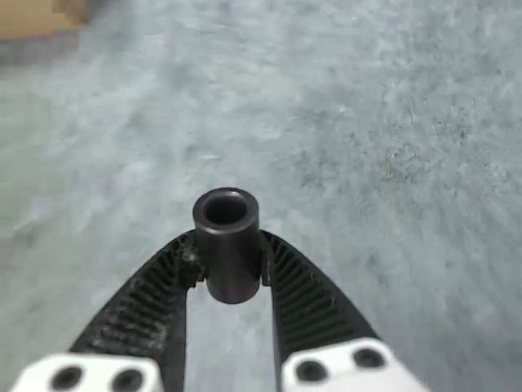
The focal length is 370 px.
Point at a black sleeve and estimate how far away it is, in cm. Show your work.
Pixel: (227, 240)
Endpoints: (198, 248), (260, 242)
Span in the image = sqrt((260 - 198)^2 + (248 - 242)^2) = 62 px
True span: about 1.9 cm
Distance = focal length * true span / span in the image = 370 * 1.9 / 62 = 11.3 cm
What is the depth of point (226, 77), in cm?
17.7
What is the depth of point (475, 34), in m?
0.177
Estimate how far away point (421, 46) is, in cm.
17.8
